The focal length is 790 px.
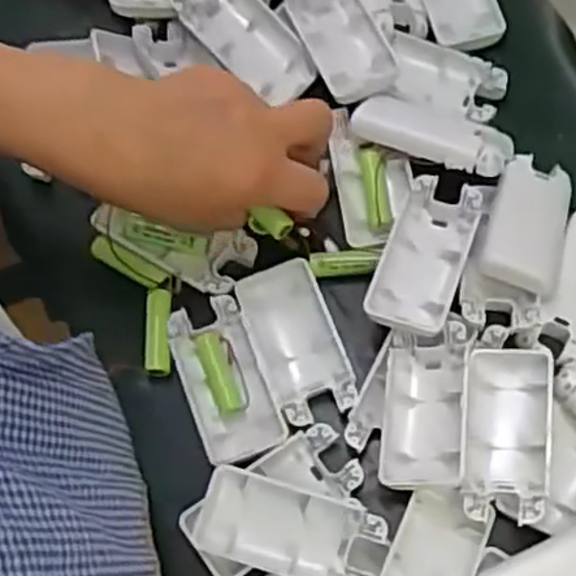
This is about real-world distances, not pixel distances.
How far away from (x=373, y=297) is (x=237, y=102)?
12.1 cm

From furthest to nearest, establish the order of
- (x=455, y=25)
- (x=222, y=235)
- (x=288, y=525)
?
1. (x=455, y=25)
2. (x=222, y=235)
3. (x=288, y=525)

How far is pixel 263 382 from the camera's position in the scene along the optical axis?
1.459 feet

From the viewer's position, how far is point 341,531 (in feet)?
1.294

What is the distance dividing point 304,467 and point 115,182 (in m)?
0.175

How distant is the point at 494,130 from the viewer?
0.484m

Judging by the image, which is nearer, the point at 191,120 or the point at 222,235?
the point at 191,120

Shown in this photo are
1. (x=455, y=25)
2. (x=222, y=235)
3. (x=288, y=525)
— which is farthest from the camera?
(x=455, y=25)

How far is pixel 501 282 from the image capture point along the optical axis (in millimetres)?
449

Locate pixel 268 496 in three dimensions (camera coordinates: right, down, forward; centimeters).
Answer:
(-1.0, 11.0, 41.1)

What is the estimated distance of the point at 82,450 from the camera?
13.38 inches

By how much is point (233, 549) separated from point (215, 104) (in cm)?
22.2

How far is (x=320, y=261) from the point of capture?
18.52 inches

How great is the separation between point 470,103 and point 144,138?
0.702 feet

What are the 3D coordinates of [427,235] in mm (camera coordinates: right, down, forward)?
(81, -29, 464)

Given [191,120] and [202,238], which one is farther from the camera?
[202,238]

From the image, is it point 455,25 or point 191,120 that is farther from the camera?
point 455,25

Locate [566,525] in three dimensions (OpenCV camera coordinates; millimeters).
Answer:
(147, 125, 392)

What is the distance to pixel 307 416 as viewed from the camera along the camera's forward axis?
43.5cm

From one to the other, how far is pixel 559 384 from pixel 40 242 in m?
0.325

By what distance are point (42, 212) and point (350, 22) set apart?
0.733 feet

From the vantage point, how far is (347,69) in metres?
0.505

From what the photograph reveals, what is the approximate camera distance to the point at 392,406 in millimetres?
427
